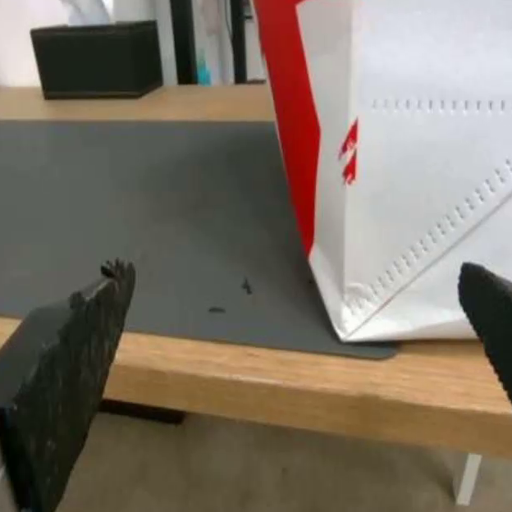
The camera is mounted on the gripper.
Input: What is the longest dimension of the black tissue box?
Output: Approximately 227 millimetres
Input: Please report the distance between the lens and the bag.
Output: Approximately 182 millimetres
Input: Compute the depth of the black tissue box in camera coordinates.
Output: Approximately 738 millimetres
